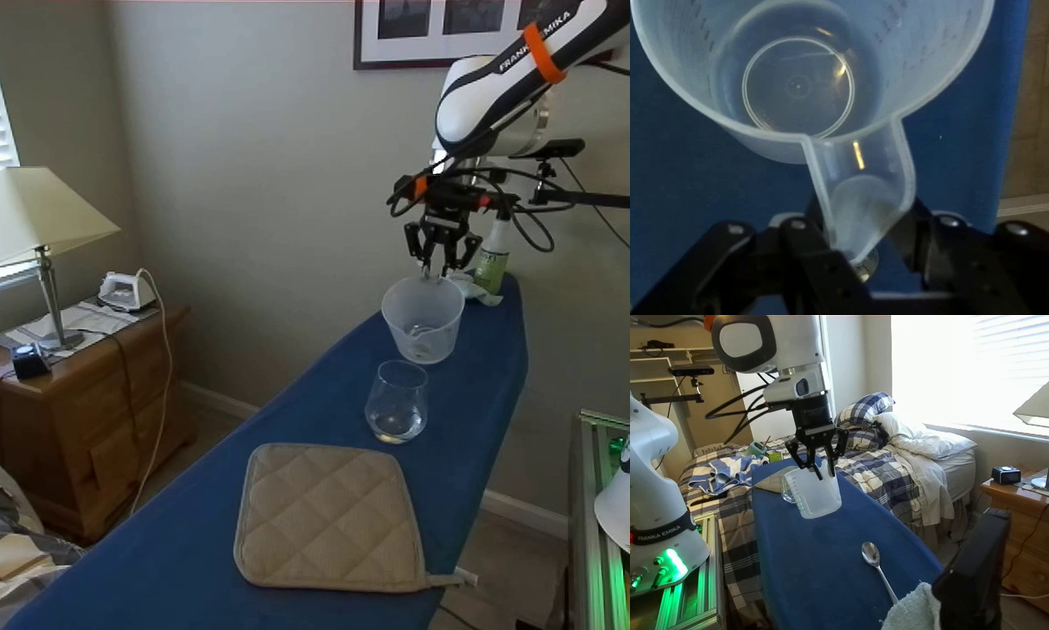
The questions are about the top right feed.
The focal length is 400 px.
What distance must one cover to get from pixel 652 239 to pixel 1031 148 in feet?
4.806

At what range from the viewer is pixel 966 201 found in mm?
357

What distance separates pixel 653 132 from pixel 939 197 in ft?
0.775

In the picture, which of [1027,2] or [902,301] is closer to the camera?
[902,301]

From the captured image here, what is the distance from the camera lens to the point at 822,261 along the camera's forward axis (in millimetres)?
101

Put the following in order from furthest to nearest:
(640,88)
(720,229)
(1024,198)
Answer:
1. (1024,198)
2. (640,88)
3. (720,229)

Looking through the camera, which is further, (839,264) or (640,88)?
(640,88)

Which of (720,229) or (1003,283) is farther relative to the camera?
(720,229)

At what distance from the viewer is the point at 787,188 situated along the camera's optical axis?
0.323 m

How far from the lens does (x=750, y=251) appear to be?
118 mm

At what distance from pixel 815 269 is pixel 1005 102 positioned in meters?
0.282

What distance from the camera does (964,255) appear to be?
0.107m

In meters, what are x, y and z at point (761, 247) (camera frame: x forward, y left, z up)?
(0.122, 0.024, -0.027)

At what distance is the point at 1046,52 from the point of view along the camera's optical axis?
140.9cm

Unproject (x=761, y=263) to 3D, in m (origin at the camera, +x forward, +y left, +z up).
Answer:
(0.120, 0.023, -0.032)

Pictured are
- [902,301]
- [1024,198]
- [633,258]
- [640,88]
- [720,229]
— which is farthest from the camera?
[1024,198]

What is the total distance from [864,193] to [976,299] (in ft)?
0.211

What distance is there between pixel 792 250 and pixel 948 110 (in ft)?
0.818

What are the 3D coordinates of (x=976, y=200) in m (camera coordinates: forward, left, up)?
(0.357, -0.112, -0.036)

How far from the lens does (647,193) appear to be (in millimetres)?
300

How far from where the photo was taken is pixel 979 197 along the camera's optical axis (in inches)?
14.01

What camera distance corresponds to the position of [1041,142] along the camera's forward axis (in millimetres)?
1522

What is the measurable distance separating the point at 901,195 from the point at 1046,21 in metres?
1.447
